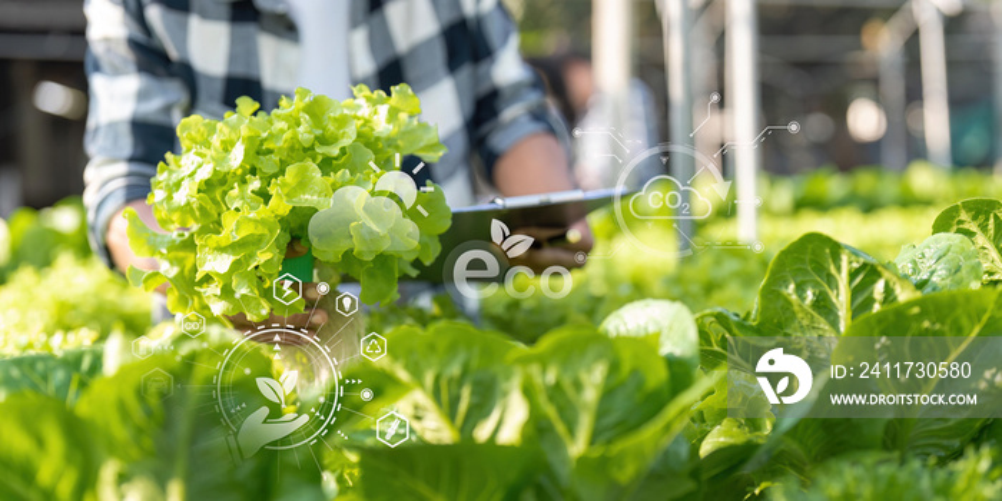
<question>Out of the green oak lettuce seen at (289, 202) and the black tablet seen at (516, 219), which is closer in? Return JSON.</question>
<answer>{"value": "green oak lettuce"}</answer>
